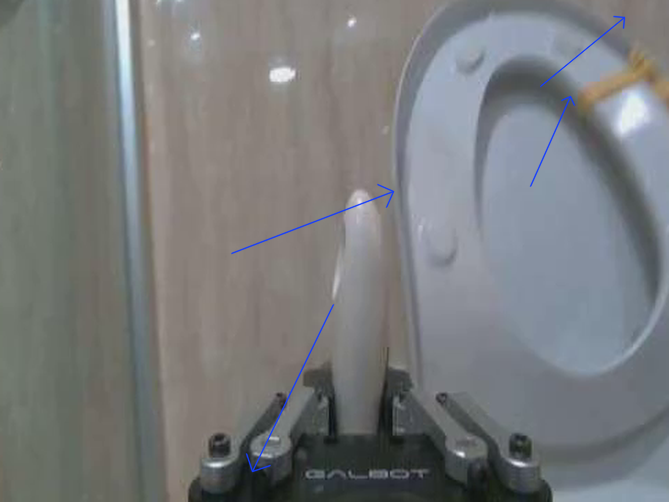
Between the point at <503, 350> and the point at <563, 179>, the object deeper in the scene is the point at <563, 179>.
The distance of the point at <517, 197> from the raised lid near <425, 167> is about 0.141 m.
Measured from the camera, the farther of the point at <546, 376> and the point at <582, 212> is the point at <582, 212>.
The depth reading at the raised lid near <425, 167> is 0.544 m.
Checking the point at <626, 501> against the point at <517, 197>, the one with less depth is the point at <626, 501>.
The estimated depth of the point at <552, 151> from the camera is 0.596 m.
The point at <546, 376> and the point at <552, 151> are 0.244 m apart.
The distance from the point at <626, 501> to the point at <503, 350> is 0.156 m.
